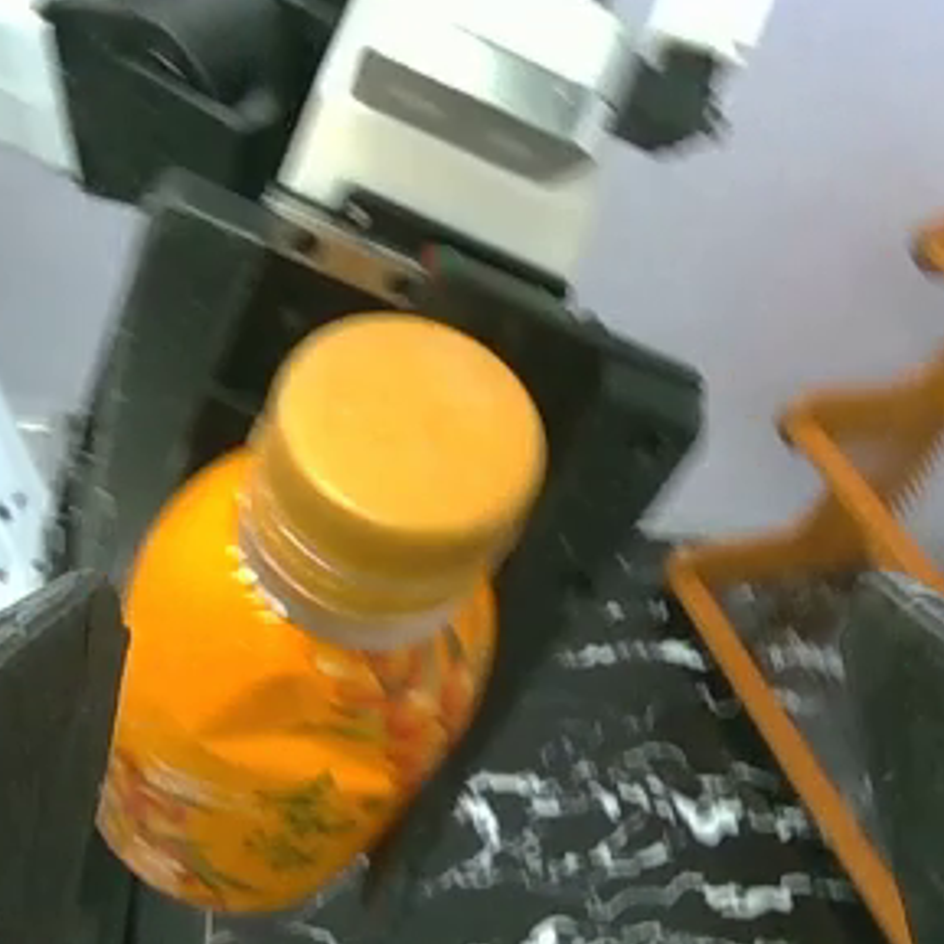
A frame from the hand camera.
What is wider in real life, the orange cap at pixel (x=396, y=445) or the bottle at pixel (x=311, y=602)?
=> the bottle
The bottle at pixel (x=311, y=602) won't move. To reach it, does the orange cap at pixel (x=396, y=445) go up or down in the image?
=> down
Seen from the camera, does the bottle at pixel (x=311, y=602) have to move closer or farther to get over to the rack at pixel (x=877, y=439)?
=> farther
